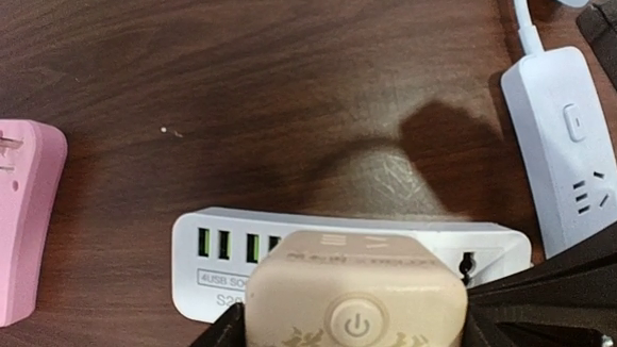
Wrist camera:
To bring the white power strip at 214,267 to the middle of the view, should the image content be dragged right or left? Right
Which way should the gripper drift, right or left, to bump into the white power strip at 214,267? Left
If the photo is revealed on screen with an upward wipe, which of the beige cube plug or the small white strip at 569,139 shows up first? The beige cube plug
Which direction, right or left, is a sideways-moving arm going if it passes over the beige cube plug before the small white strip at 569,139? Right
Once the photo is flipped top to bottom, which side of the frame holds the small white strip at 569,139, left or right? Right
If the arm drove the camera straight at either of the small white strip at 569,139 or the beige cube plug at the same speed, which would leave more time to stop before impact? The small white strip
